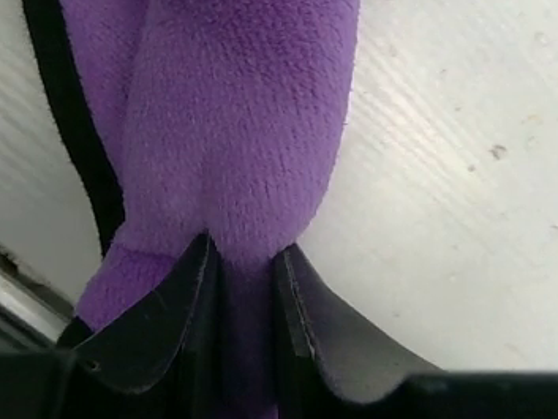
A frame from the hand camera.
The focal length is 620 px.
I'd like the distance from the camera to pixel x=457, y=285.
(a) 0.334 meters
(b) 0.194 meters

(b) 0.194 meters

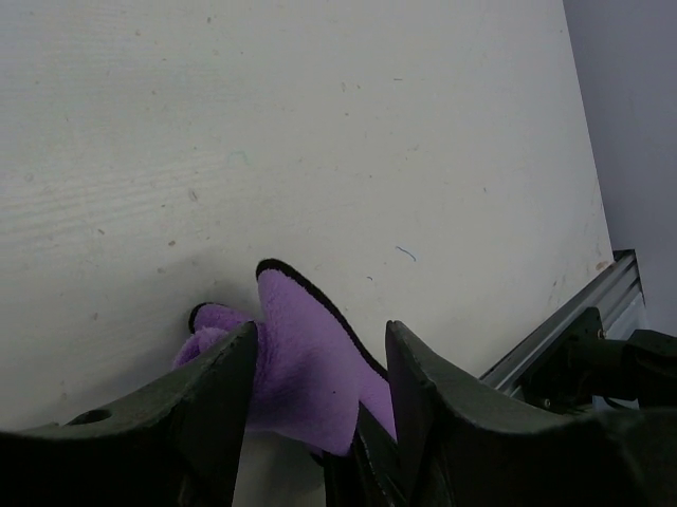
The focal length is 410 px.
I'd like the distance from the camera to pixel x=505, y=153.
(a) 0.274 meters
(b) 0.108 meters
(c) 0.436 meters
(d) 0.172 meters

(c) 0.436 meters

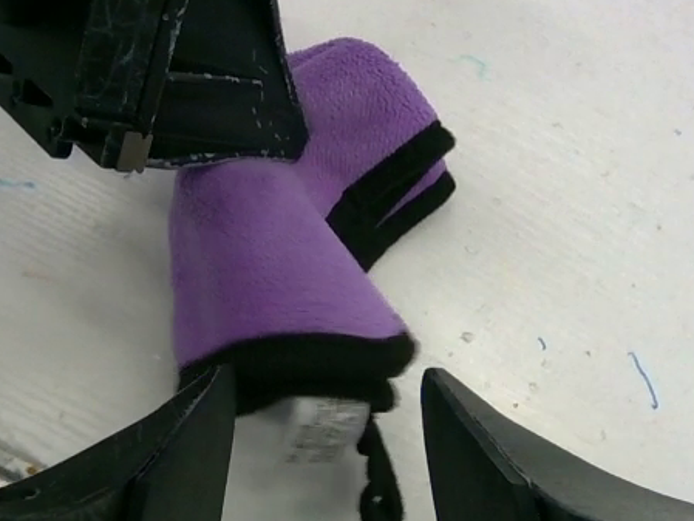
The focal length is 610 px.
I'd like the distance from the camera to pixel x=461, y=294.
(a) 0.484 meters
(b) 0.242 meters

(b) 0.242 meters

